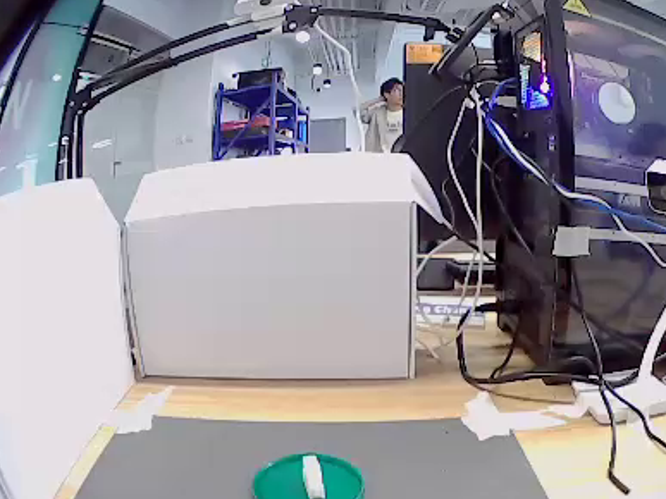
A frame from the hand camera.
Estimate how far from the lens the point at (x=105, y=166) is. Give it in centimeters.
About 374.8 cm
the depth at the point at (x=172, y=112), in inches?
About 175.4 in
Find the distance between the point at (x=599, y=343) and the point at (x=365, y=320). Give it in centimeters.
About 26.3 cm
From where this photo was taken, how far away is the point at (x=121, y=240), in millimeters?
About 502 mm
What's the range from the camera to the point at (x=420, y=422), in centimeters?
About 42.3 cm
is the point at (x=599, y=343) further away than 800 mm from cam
No
